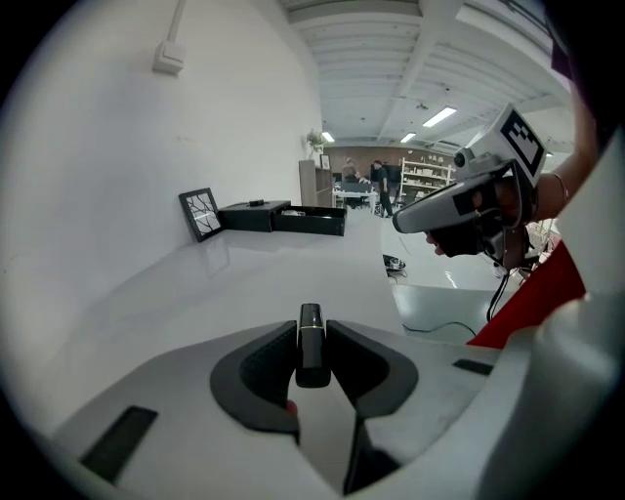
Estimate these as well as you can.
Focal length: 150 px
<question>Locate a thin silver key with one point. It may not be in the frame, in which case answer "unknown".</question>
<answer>unknown</answer>
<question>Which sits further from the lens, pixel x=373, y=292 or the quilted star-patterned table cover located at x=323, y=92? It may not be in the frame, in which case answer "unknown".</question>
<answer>unknown</answer>
